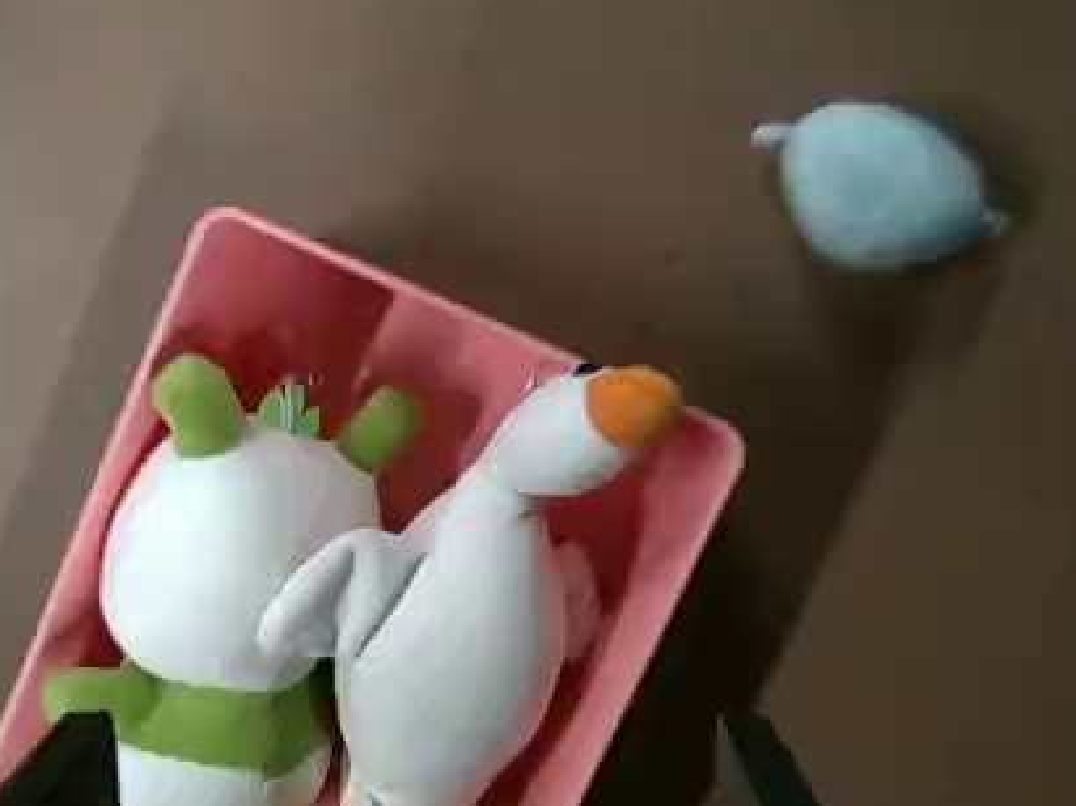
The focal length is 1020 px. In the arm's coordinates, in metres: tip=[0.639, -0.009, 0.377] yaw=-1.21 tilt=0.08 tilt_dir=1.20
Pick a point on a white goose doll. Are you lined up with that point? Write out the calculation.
White goose doll: pixel (443, 626)
Where the gripper would land: (501, 457)
Gap right in the image ≈ -0.025 m
Gap up in the image ≈ -0.071 m
Image right, in the arm's axes = (cos(yaw), sin(yaw)) = (cos(-1.21), sin(-1.21)) = (0.353, -0.936)
Image up, in the arm's axes = (-sin(yaw), cos(yaw)) = (0.936, 0.353)
Move = gap right × image right + gap up × image up = -0.025 × (0.353, -0.936) + (-0.071) × (0.936, 0.353) = (-0.075, -0.002) m
Goal = tip + move = (0.639, -0.009) + (-0.075, -0.002) = (0.564, -0.011) m
Length of the move = √((-0.075)² + (-0.002)²) = 0.075 m
Lined up (within 0.02 m)? 0.075 ≥ 0.02, so no
